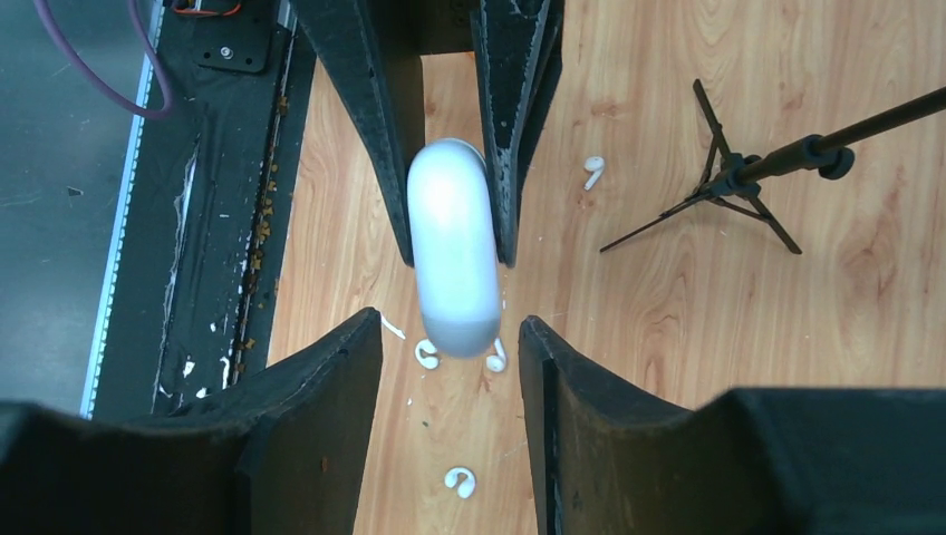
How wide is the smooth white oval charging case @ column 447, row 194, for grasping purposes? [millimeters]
23 millimeters.

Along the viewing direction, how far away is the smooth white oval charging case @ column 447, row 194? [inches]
5.1 inches.

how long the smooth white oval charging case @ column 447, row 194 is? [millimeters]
63 millimeters.

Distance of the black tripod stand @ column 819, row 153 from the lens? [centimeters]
29.5 centimeters.

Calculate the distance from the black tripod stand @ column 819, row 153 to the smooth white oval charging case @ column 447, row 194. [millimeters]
282 millimeters.

